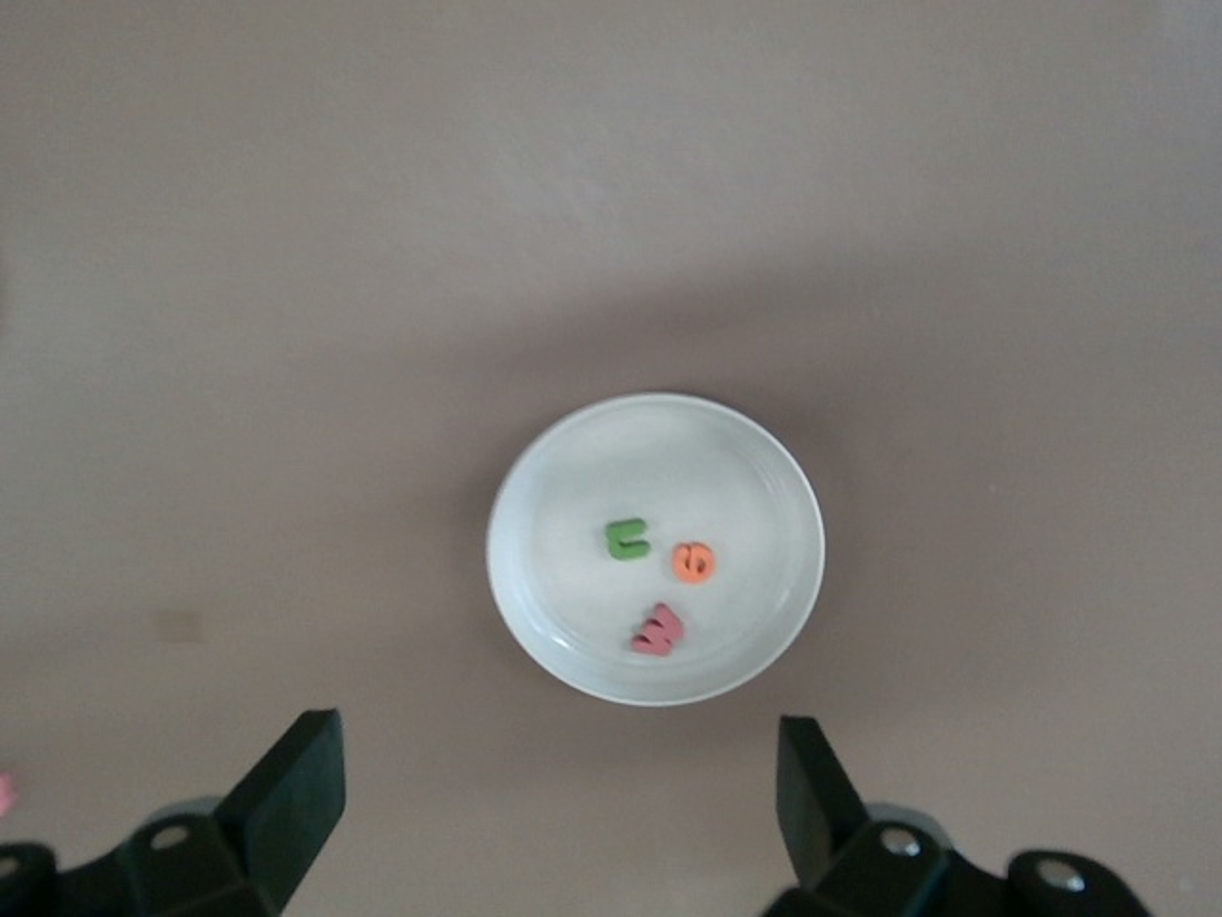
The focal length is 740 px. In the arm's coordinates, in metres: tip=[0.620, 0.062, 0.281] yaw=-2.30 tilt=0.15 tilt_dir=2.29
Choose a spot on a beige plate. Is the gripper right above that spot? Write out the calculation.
Beige plate: pixel (573, 478)
Where the gripper would land: (600, 439)
Gap right in the picture ≈ -0.017 m
Gap up in the picture ≈ -0.025 m
Picture right, in the arm's axes = (cos(yaw), sin(yaw)) = (cos(-2.30), sin(-2.30)) = (-0.666, -0.746)
Picture up, in the arm's axes = (-sin(yaw), cos(yaw)) = (0.746, -0.666)
Move = gap right · picture right + gap up · picture up = -0.017 · (-0.666, -0.746) + (-0.025) · (0.746, -0.666) = (-0.007, 0.029) m
Target = tip + move = (0.620, 0.062) + (-0.007, 0.029) = (0.613, 0.091) m
Length of the move = √((-0.007)² + 0.029²) = 0.030 m
Lined up (within 0.02 m)? 0.030 ≥ 0.02, so no
